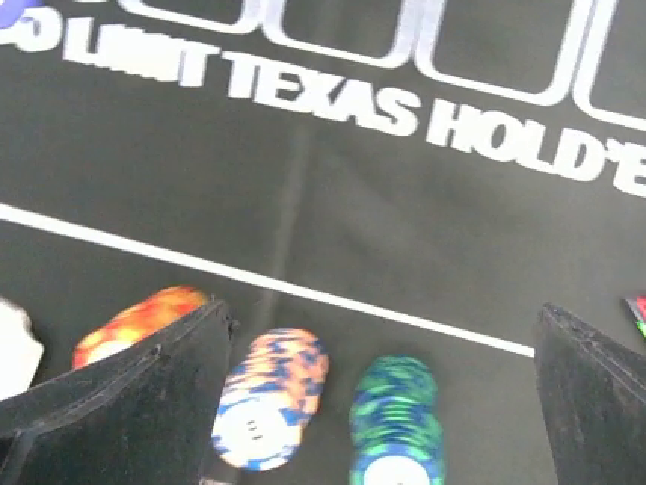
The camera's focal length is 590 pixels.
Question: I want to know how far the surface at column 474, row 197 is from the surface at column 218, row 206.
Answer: Close to 137 mm.

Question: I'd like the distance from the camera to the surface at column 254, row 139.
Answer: The surface at column 254, row 139 sits about 316 mm away.

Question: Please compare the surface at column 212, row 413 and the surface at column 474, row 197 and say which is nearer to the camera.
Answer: The surface at column 212, row 413, it seems.

